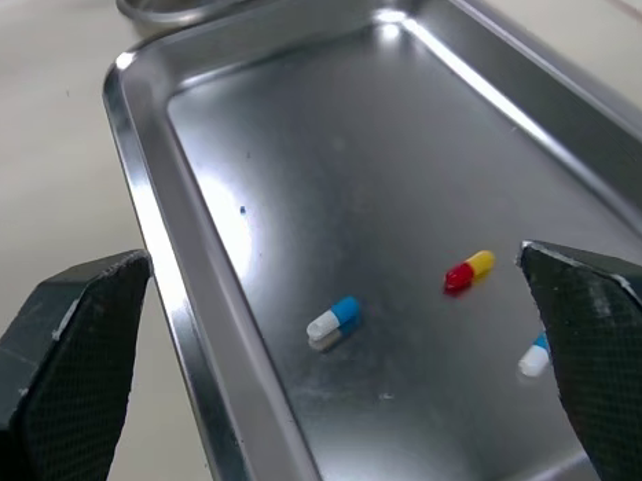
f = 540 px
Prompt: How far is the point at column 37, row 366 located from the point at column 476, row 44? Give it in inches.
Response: 11.3 inches

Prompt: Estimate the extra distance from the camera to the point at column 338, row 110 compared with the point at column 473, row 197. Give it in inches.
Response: 1.8 inches

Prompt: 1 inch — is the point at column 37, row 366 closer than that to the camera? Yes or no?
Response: No

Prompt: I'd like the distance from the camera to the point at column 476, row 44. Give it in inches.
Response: 11.6 inches

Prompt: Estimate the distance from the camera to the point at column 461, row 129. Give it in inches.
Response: 10.6 inches

